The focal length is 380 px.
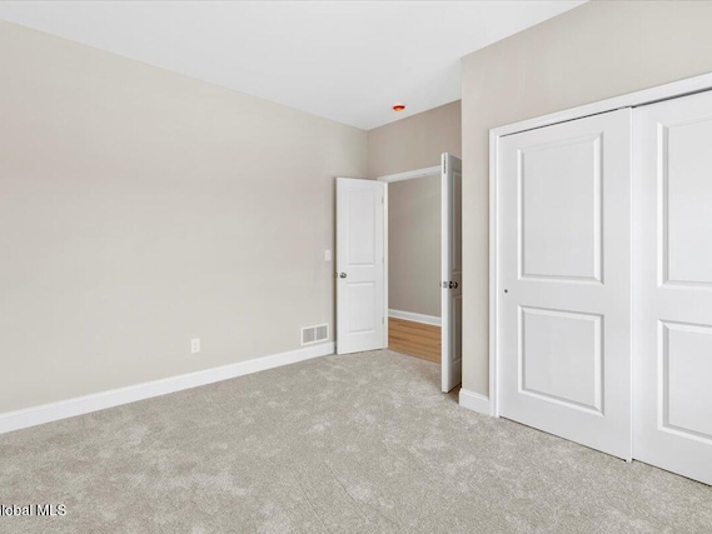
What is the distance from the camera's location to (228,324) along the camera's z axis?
11.6ft

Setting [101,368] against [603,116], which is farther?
[101,368]

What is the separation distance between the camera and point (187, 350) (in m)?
3.25

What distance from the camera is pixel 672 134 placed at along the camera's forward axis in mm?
2081

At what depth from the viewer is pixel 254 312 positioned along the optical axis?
3.72 m

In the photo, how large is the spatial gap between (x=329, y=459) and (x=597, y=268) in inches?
76.8

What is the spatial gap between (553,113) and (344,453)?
2.50 metres

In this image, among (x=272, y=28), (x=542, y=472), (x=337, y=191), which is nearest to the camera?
(x=542, y=472)

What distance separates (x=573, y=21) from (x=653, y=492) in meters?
2.69

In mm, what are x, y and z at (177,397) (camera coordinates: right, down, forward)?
(-1485, 1077, 3041)

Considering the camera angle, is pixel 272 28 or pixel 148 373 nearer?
pixel 272 28

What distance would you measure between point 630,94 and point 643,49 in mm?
242

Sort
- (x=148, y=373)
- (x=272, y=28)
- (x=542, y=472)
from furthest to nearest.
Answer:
(x=148, y=373), (x=272, y=28), (x=542, y=472)

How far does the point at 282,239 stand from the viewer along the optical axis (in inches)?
155

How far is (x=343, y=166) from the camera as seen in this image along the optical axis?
4533 mm

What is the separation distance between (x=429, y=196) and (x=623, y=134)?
4.33m

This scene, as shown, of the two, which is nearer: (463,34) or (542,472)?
(542,472)

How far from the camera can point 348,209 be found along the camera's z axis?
4.38 metres

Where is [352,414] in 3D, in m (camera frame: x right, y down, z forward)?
(-0.03, 1.08, 2.76)

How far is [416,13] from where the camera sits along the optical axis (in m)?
2.43

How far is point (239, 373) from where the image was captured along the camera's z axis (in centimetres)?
357

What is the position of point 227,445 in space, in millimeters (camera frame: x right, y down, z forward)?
(-801, 1107, 2287)

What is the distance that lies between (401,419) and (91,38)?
3507 millimetres
